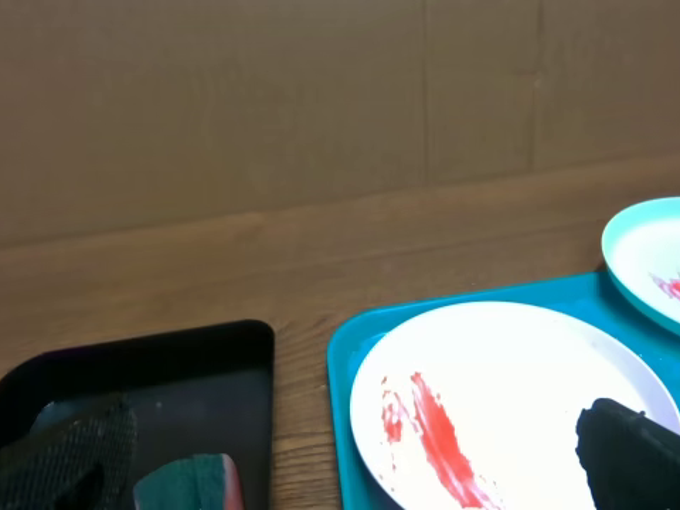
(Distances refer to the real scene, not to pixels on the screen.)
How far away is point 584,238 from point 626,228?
61mm

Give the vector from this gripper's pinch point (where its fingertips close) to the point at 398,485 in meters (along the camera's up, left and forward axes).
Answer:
(-0.094, -0.029, 0.157)

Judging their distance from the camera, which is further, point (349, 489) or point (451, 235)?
point (451, 235)

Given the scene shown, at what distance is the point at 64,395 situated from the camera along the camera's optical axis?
345mm

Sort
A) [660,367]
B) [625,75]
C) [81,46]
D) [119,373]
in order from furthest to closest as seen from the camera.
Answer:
1. [625,75]
2. [81,46]
3. [119,373]
4. [660,367]

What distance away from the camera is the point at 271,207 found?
0.623m

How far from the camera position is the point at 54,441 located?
7.3cm

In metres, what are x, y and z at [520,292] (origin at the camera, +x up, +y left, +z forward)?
(-0.031, -0.149, 0.371)

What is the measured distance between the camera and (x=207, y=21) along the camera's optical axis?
0.519m

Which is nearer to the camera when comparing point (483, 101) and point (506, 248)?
point (506, 248)

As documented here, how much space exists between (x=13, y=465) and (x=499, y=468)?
24.8 cm

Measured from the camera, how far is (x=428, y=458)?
26.4cm

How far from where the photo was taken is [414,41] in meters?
0.542

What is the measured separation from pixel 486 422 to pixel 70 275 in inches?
18.72

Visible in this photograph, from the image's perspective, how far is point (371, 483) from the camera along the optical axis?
0.254 m

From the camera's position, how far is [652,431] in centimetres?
7.4

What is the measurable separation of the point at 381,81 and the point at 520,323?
1.171 ft

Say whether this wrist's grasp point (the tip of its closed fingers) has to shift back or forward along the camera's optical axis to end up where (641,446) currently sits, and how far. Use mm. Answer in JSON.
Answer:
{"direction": "back", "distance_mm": 21}

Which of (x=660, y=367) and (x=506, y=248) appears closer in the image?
(x=660, y=367)

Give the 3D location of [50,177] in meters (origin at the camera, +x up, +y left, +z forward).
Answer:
(0.096, 0.360, 0.585)

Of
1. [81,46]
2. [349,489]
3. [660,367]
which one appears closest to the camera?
[349,489]

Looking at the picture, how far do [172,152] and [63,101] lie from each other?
12.9 centimetres

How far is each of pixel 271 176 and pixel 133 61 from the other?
0.201 metres

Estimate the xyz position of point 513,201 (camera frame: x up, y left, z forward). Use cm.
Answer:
(6.5, -21.1, 55.0)

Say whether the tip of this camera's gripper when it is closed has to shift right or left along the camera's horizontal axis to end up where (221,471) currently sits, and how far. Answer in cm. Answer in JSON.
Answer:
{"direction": "left", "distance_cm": 6.6}

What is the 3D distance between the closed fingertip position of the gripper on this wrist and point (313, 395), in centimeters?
23.7

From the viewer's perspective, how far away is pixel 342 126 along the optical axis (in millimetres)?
582
